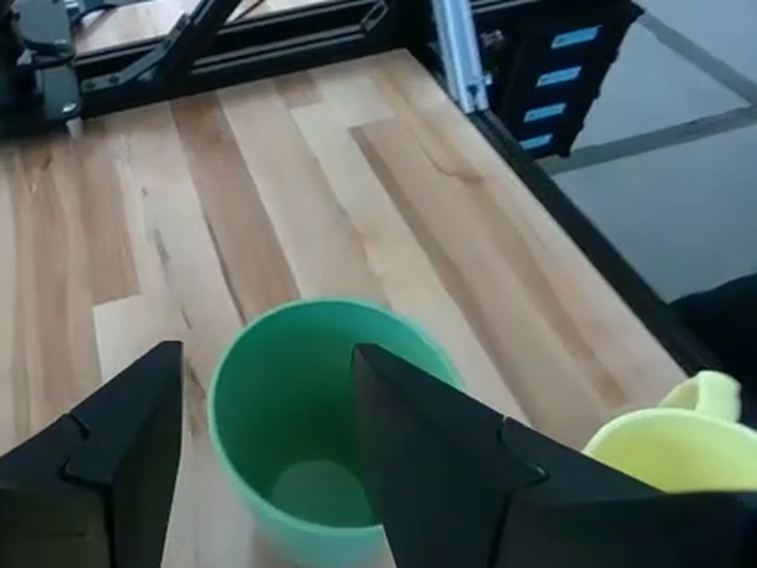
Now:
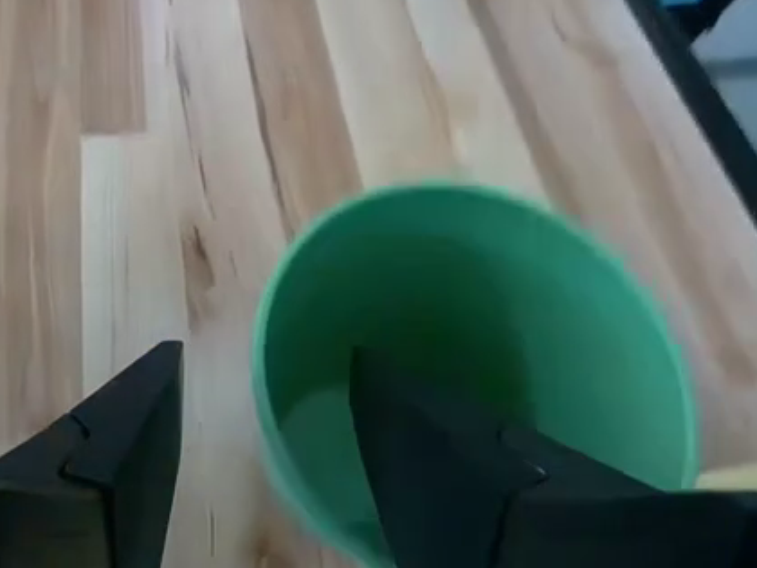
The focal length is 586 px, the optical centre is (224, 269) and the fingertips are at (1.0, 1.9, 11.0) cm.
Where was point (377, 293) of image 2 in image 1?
[304, 378]
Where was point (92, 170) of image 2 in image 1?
[104, 330]
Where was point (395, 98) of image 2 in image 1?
[321, 237]
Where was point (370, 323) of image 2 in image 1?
[308, 405]
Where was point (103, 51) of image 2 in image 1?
[100, 240]
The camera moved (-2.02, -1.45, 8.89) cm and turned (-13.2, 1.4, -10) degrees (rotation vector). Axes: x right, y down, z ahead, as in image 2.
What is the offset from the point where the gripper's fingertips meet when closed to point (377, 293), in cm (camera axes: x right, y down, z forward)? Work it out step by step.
Same point in image 1: (304, 378)
Lens distortion: small
With the camera's turn undone = (304, 378) rotated by (13.2, -1.4, 10) degrees = (280, 253)
Parallax in x = 280 - 377 = -97 px
Pixels from centre = 280 - 224 = 56 px
Depth = (focal length * move right - pixels from centre * move ahead) / parallax = (586 * (-2.02) - 56 * 8.89) / (-97) = (-1183.72 - 497.84) / (-97) = -1681.56 / (-97) = 17.3 cm
Right of the camera = (x - centre x) * depth / focal length = (377 - 224) * 17.3 / 586 = 4.5 cm
Down from the camera = (y - centre y) * depth / focal length = (293 - 269) * 17.3 / 586 = 0.7 cm
Offset = (right, down, depth) - fingertips = (4.5, 0.7, 17.3) - (1.0, 1.9, 11.0) = (3.5, -1.2, 6.3) cm
If I closed now, would that point be between the fingertips? no
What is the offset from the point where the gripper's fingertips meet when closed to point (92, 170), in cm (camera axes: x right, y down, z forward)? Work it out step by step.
Same point in image 1: (104, 330)
Lens distortion: small
With the camera's turn undone = (104, 330) rotated by (13.2, -1.4, 10) degrees = (91, 172)
Parallax in y = 172 - 170 = 2 px, too small to triangulate
Depth ≈ 27.8 cm
Right of the camera = (x - centre x) * depth / focal length = (92 - 224) * 27.8 / 586 = -6.3 cm
Down from the camera = (y - centre y) * depth / focal length = (170 - 269) * 27.8 / 586 = -4.7 cm
Offset = (right, down, depth) - fingertips = (-6.3, -4.7, 27.8) - (1.0, 1.9, 11.0) = (-7.3, -6.6, 16.8) cm
If I closed now, would that point be between the fingertips? no
